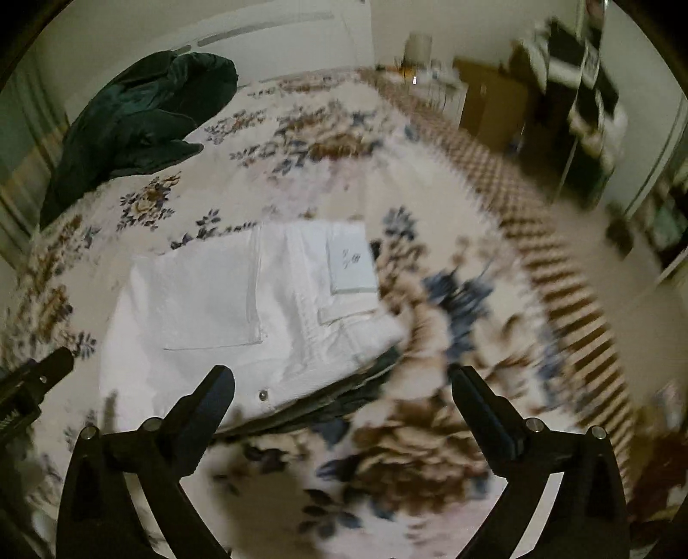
Relative to the camera, the point at (x=554, y=210) sits at a depth of 1094 millimetres.
The z-distance from the camera to the point at (x=494, y=115) is 1099 millimetres.
The distance between the lens and the point at (x=153, y=98) is 613 millimetres.
In this photo, of the point at (x=480, y=108) and the point at (x=183, y=86), the more distant one is the point at (x=480, y=108).
